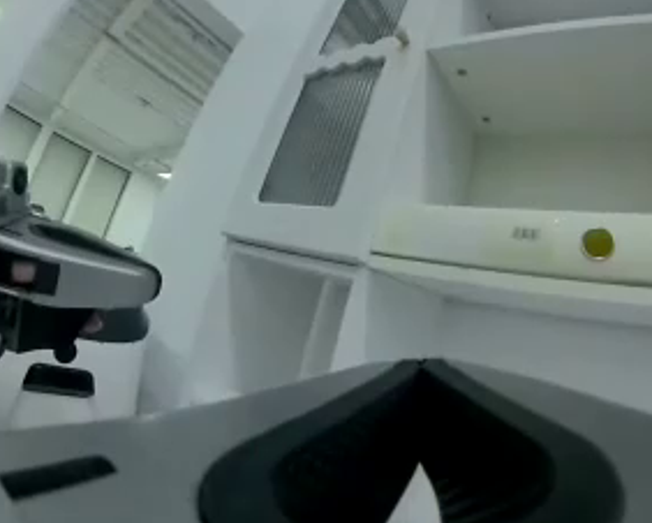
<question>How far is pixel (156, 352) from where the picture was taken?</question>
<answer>107.0 cm</answer>
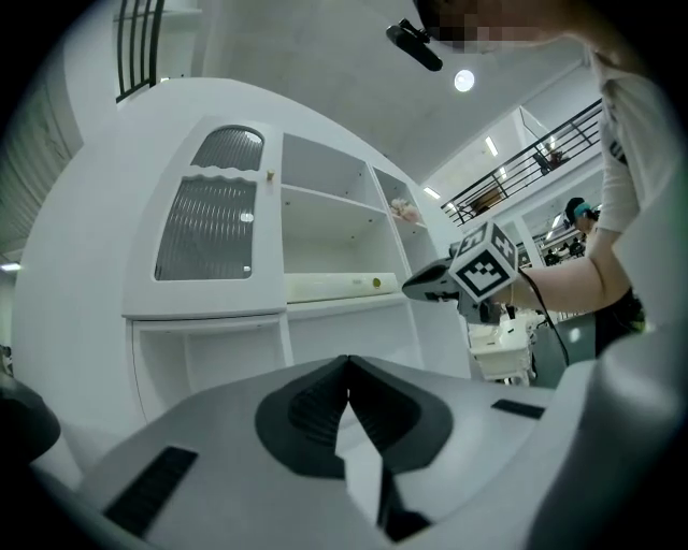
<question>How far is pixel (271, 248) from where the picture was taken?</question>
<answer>29.6 cm</answer>
